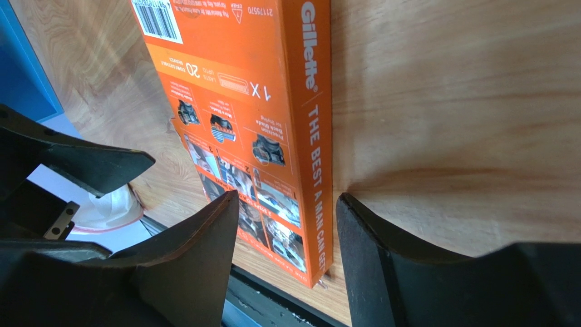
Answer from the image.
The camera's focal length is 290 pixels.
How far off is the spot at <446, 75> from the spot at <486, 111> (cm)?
approx. 1.6 cm
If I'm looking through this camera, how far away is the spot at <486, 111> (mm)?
approx. 85 mm
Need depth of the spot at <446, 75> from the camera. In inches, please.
approx. 3.4 in
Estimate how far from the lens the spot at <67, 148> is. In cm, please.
approx. 22.2 cm
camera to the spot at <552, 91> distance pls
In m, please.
approx. 0.073 m
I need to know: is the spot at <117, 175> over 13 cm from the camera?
yes
